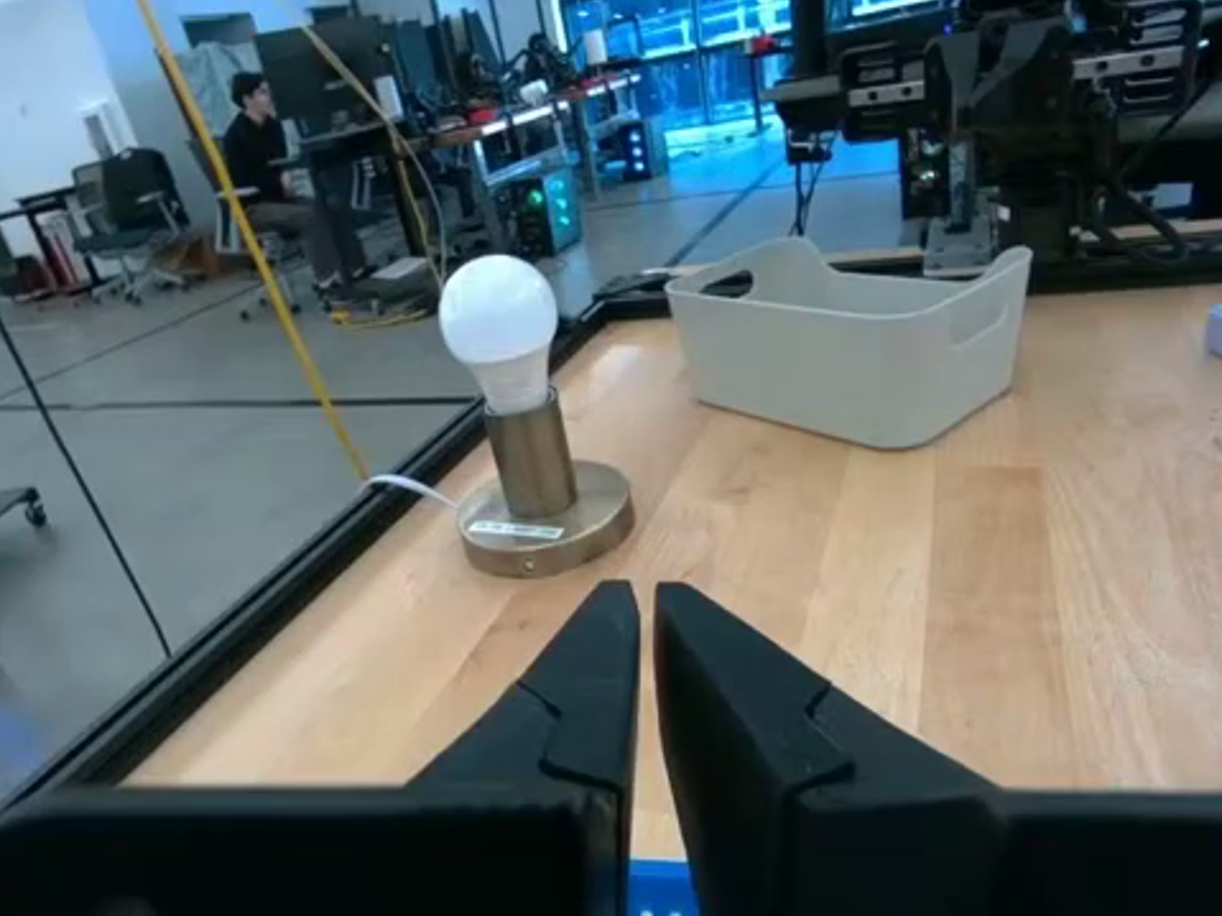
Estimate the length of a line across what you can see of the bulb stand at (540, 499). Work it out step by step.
Real span: about 8.4 cm
Edges: (514, 414), (563, 570)
Span in the image = sqrt((563 - 514)^2 + (570 - 414)^2) = 164 px
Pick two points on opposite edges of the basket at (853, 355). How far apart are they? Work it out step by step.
Real span: about 20.4 cm
Edges: (680, 336), (1014, 351)
Span in the image = sqrt((1014 - 680)^2 + (351 - 336)^2) = 334 px
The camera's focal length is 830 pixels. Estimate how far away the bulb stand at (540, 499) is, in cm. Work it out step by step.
Depth = focal length * real span / span in the image = 830 * 8.4 / 164 = 42.5 cm
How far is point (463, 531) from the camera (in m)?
0.451
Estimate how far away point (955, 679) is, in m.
0.313
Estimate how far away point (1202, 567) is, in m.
0.338
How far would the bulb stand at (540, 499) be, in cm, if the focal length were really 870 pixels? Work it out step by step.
Depth = focal length * real span / span in the image = 870 * 8.4 / 164 = 44.6 cm
